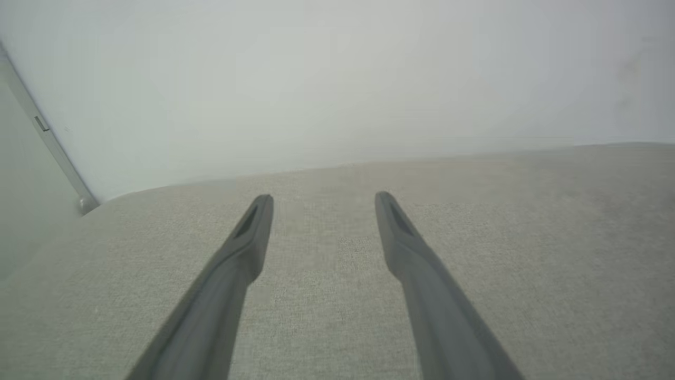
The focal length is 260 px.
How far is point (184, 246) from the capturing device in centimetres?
29.4

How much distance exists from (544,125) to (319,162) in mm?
568

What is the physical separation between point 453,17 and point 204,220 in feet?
1.925

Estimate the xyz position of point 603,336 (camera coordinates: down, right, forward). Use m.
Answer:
(0.112, 0.192, 0.174)

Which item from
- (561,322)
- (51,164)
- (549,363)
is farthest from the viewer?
(51,164)

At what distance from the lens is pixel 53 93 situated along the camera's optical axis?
56.3cm

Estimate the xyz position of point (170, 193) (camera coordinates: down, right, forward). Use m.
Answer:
(0.019, -0.289, 0.437)

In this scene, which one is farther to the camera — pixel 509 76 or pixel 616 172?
pixel 509 76

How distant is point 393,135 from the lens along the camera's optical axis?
62.8cm

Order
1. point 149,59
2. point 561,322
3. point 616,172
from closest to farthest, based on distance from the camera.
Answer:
point 561,322 → point 616,172 → point 149,59

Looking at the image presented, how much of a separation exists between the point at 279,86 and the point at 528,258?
53.4cm

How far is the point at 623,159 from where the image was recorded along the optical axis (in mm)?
391

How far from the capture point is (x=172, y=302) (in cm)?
22.9

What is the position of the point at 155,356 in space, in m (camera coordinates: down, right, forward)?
(0.037, -0.039, 0.052)

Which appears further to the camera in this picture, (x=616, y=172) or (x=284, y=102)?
(x=284, y=102)

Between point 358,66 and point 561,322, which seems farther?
point 358,66

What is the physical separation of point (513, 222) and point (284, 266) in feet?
0.816

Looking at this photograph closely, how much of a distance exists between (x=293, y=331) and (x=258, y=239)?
150 millimetres

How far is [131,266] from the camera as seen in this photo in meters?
0.275

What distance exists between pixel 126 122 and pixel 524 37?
3.018 ft

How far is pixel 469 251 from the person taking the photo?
0.250 meters

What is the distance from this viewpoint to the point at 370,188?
1.205 feet

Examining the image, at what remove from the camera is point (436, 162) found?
1.416 ft
